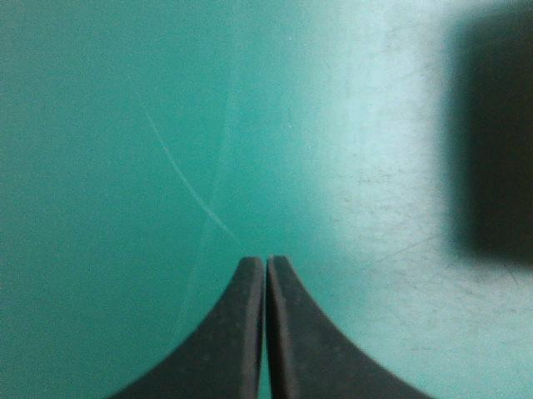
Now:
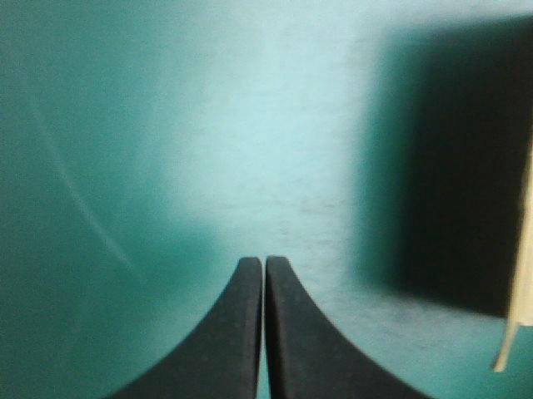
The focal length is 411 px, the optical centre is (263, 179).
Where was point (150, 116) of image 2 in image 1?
[232, 118]
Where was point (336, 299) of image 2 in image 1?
[405, 260]
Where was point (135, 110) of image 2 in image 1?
[221, 116]
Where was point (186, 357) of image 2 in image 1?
on the gripper
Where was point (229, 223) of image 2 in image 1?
[299, 196]
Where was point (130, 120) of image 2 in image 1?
[218, 123]
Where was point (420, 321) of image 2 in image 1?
[502, 282]
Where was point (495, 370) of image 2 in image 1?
out of view
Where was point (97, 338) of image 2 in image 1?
[207, 287]
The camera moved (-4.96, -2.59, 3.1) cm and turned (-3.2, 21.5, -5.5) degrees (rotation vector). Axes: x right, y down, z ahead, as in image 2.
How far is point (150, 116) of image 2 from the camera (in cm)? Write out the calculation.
Same point in image 1: (232, 118)
Lens distortion: small
With the camera's turn undone = (232, 118) rotated by (3.2, -21.5, 5.5) degrees = (71, 75)
Parallax in x = 71 - 150 = -79 px
Pixels from centre = 71 - 263 = -192 px
Depth = (focal length * move right - pixels from centre * move ahead) / parallax = (411 * (-4.96) - (-192) * 3.1) / (-79) = (-2038.56 - (-595.2)) / (-79) = -1443.36 / (-79) = 18.3 cm
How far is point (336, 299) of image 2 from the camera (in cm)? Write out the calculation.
Same point in image 1: (405, 260)
Lens distortion: small
With the camera's turn undone = (405, 260) rotated by (3.2, -21.5, 5.5) degrees = (238, 238)
Parallax in x = 238 - 336 = -98 px
Pixels from centre = 238 - 263 = -25 px
Depth = (focal length * move right - pixels from centre * move ahead) / parallax = (411 * (-4.96) - (-25) * 3.1) / (-98) = (-2038.56 - (-77.5)) / (-98) = -1961.06 / (-98) = 20.0 cm
